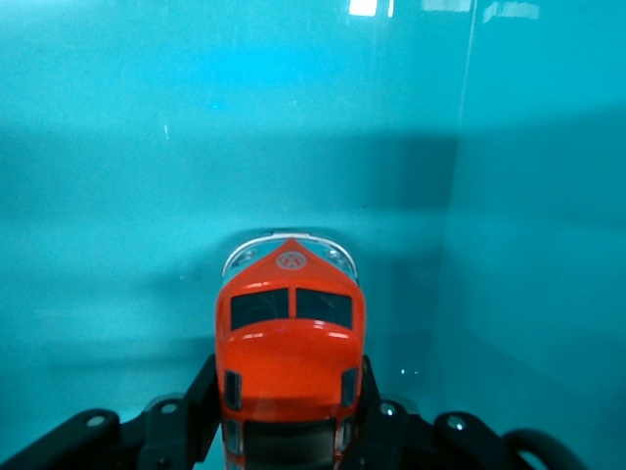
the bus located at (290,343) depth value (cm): 10.8
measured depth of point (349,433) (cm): 11.8
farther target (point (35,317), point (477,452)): point (35,317)
